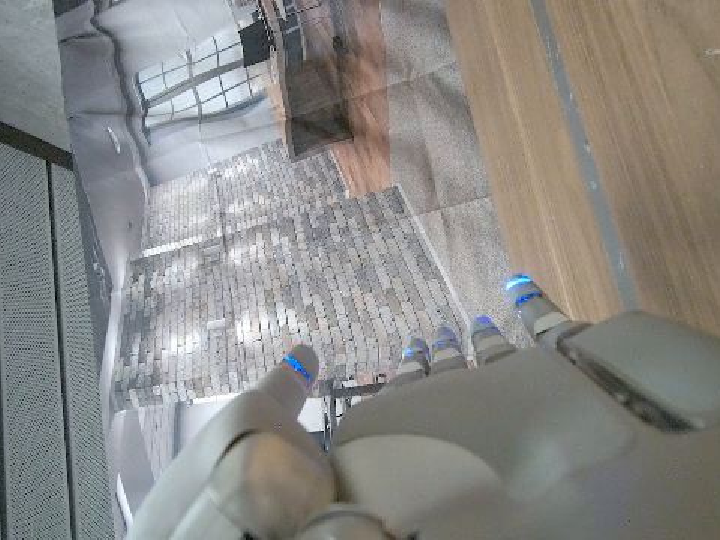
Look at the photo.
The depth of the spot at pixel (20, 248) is 121.5 cm.
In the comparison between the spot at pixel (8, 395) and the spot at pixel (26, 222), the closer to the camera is the spot at pixel (8, 395).
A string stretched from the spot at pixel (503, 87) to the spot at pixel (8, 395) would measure 161.2 cm.
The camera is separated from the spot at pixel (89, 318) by 139.7 cm.
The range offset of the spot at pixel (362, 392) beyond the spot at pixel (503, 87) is 18.9 cm.
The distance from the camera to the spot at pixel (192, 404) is 61.9 cm.
